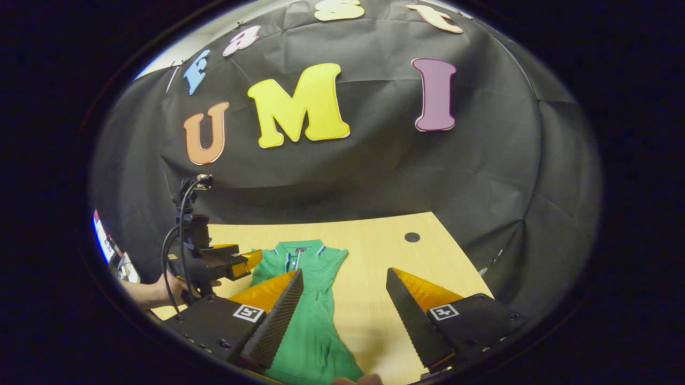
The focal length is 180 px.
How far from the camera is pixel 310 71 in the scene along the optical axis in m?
0.402

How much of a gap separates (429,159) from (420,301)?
1.838ft

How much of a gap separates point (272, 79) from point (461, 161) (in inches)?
29.82

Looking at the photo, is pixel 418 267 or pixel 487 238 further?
pixel 487 238

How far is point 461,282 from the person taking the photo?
1.050ft

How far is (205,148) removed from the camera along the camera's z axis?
21.71 inches

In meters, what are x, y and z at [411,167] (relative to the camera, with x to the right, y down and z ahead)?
(0.235, -0.119, 0.555)

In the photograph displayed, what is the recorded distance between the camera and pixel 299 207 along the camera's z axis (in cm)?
67.8

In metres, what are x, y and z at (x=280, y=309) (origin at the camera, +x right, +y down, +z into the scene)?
(-0.040, 0.082, 0.082)

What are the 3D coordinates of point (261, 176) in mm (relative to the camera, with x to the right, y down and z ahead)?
(-321, -93, 612)

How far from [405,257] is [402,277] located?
377mm

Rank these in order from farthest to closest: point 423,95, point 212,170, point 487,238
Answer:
point 212,170 > point 487,238 > point 423,95

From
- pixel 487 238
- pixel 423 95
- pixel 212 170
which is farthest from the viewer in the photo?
pixel 212 170

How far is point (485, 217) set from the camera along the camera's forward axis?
1.581 feet

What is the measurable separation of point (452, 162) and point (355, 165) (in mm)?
357

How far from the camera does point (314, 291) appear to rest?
1.182 ft

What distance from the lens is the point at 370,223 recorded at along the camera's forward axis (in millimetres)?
622

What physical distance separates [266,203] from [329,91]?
549mm

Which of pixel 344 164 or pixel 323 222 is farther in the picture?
pixel 323 222

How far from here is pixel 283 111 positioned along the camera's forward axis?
0.483 meters

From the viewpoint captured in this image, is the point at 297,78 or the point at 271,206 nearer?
the point at 297,78

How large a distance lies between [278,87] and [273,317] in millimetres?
651

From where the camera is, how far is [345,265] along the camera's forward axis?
449 millimetres
